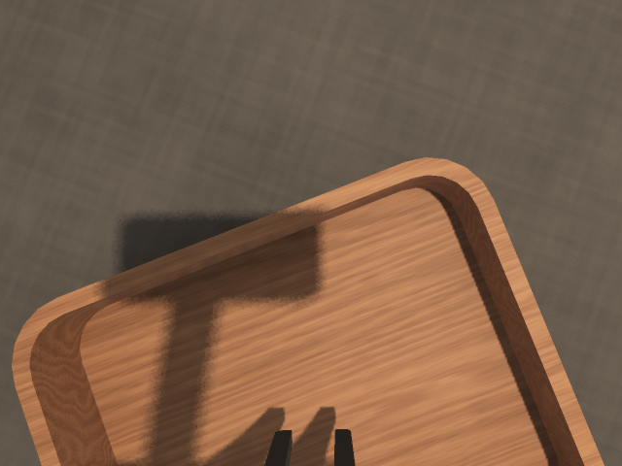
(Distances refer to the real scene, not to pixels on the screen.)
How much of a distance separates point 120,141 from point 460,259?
0.482 ft

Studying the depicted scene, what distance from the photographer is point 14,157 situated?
0.19 meters

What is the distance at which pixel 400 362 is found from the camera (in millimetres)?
170

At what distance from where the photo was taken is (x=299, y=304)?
17.5cm

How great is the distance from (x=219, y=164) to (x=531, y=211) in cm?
12.8

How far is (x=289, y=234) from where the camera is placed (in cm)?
17.5

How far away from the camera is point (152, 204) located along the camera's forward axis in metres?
0.19

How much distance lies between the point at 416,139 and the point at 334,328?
8.3 cm

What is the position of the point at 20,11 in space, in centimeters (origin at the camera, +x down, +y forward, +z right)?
(-9.4, 19.6, -12.2)

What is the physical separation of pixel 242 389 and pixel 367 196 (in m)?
0.09

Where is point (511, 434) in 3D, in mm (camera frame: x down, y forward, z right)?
(78, 164, 77)

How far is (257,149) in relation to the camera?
183 mm

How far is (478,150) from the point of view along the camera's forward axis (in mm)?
175

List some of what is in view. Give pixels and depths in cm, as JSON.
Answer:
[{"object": "tray", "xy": [312, 343], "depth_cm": 17.4}]

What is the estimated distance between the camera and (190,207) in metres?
0.18
